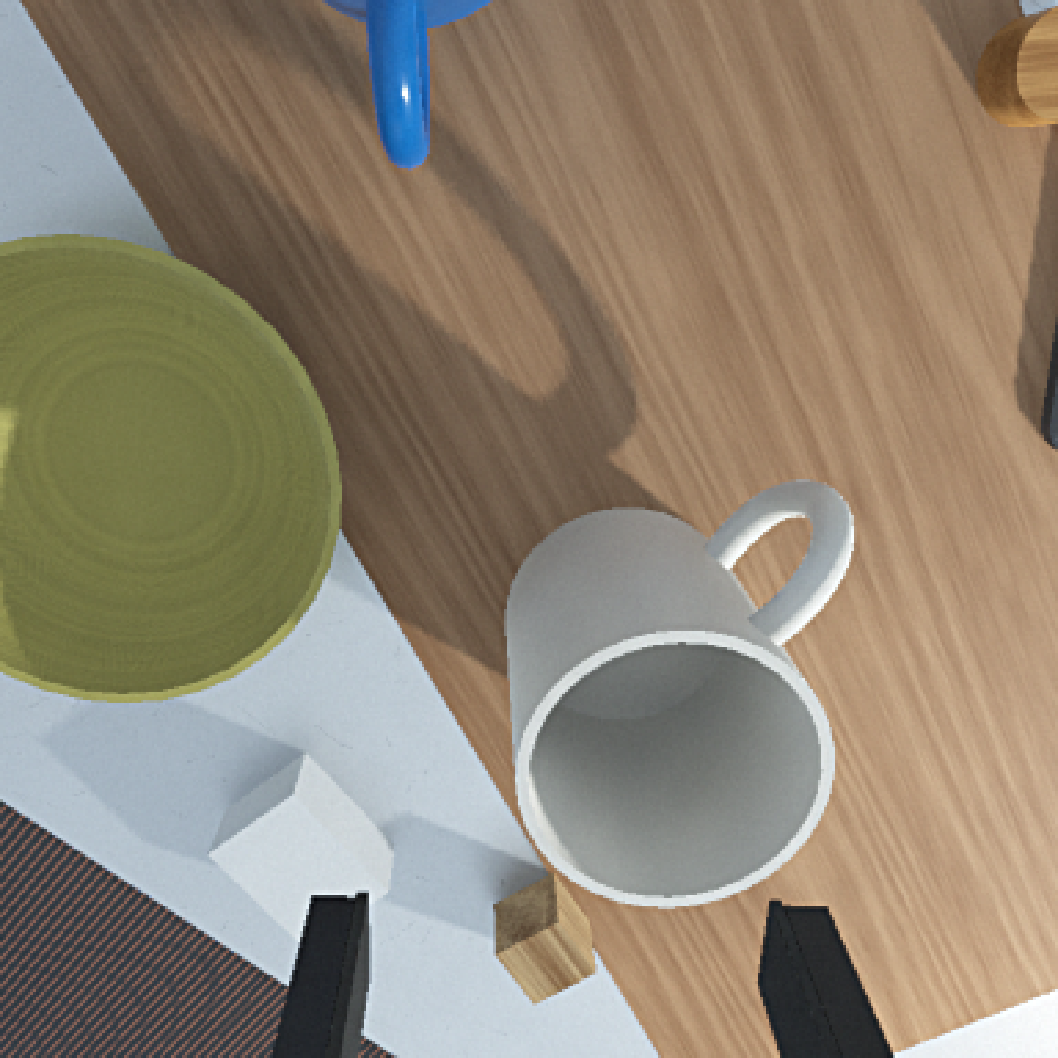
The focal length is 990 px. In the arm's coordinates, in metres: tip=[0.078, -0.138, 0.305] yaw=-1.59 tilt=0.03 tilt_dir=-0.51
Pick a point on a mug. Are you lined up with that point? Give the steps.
Mug: pixel (676, 723)
Where the gripper would land: (510, 465)
Error right in the image ≈ 0.056 m
Error up in the image ≈ -0.082 m
Image right, in the arm's axes = (cos(yaw), sin(yaw)) = (cos(-1.59), sin(-1.59)) = (-0.019, -1.000)
Image up, in the arm's axes = (-sin(yaw), cos(yaw)) = (1.000, -0.019)
Move = error right × image right + error up × image up = 0.056 × (-0.019, -1.000) + (-0.082) × (1.000, -0.019) = (-0.083, -0.054) m
New position = tip + move = (0.078, -0.138) + (-0.083, -0.054) = (-0.005, -0.192) m
Distance to move = √((-0.083)² + (-0.054)²) = 0.099 m
Lined up (within 0.02 m)? 0.099 ≥ 0.02, so no
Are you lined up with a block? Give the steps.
Block: pixel (301, 844)
Where the gripper would land: (510, 465)
Error right in the image ≈ -0.065 m
Error up in the image ≈ -0.122 m
Image right, in the arm's axes = (cos(yaw), sin(yaw)) = (cos(-1.59), sin(-1.59)) = (-0.019, -1.000)
Image up, in the arm's axes = (-sin(yaw), cos(yaw)) = (1.000, -0.019)
Move = error right × image right + error up × image up = -0.065 × (-0.019, -1.000) + (-0.122) × (1.000, -0.019) = (-0.121, 0.067) m
New position = tip + move = (0.078, -0.138) + (-0.121, 0.067) = (-0.043, -0.071) m
Distance to move = √((-0.121)² + 0.067²) = 0.138 m
Lined up (within 0.02 m)? 0.138 ≥ 0.02, so no
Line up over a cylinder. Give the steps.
Cylinder: pixel (1053, 64)
Where the gripper would land: (510, 465)
Error right in the image ≈ 0.136 m
Error up in the image ≈ 0.115 m
Image right, in the arm's axes = (cos(yaw), sin(yaw)) = (cos(-1.59), sin(-1.59)) = (-0.019, -1.000)
Image up, in the arm's axes = (-sin(yaw), cos(yaw)) = (1.000, -0.019)
Move = error right × image right + error up × image up = 0.136 × (-0.019, -1.000) + 0.115 × (1.000, -0.019) = (0.112, -0.138) m
New position = tip + move = (0.078, -0.138) + (0.112, -0.138) = (0.190, -0.276) m
Distance to move = √(0.112² + (-0.138)²) = 0.178 m
Already lined up (within 0.02 m)? 0.178 ≥ 0.02, so no
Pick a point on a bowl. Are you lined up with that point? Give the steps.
Bowl: pixel (95, 469)
Where the gripper would land: (510, 465)
Error right in the image ≈ -0.127 m
Error up in the image ≈ -0.002 m
Image right, in the arm's axes = (cos(yaw), sin(yaw)) = (cos(-1.59), sin(-1.59)) = (-0.019, -1.000)
Image up, in the arm's axes = (-sin(yaw), cos(yaw)) = (1.000, -0.019)
Move = error right × image right + error up × image up = -0.127 × (-0.019, -1.000) + (-0.002) × (1.000, -0.019) = (0.000, 0.127) m
New position = tip + move = (0.078, -0.138) + (0.000, 0.127) = (0.078, -0.011) m
Distance to move = √(0.000² + 0.127²) = 0.127 m
Lined up (within 0.02 m)? 0.127 ≥ 0.02, so no
